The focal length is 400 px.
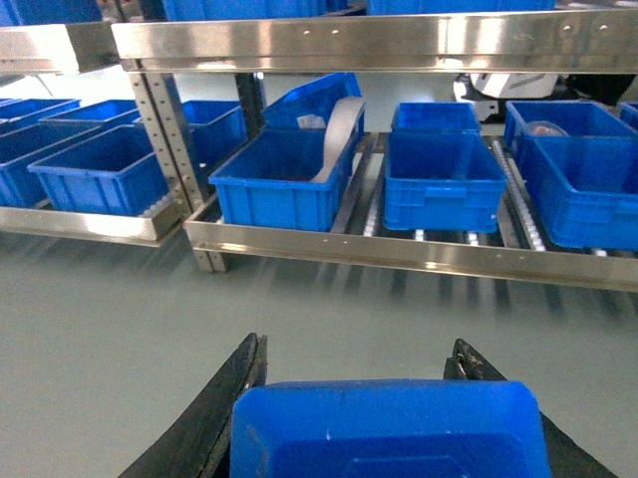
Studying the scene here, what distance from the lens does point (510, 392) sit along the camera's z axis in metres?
0.063

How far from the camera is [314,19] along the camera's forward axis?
2.567ft

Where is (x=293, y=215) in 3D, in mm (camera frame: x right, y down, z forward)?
(-95, -97, 1156)

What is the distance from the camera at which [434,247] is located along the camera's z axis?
1096 mm

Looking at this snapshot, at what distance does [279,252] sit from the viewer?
1.222m

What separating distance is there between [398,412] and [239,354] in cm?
4.1

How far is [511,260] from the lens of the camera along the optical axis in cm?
106.6

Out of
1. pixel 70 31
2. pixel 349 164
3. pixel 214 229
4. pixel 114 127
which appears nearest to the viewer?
pixel 70 31

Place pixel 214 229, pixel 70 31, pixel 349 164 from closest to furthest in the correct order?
pixel 70 31 < pixel 214 229 < pixel 349 164

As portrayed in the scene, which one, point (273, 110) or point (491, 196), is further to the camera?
point (273, 110)

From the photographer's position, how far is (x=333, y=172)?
3.738ft

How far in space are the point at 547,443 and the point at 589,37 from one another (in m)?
0.871

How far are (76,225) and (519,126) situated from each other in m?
1.624

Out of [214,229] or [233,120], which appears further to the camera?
[233,120]

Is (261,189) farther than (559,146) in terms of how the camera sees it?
No

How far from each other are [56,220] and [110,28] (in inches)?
28.49

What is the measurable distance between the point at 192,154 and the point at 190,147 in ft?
0.073

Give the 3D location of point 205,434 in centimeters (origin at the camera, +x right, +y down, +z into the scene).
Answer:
(-2.0, 3.1, 6.7)

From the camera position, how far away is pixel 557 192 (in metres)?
1.084

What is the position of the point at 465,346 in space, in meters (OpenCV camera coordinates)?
(0.038, 0.027, 0.112)

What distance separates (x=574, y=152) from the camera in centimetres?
133.1

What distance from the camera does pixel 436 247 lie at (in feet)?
3.593

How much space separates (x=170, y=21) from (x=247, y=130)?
39.35 inches
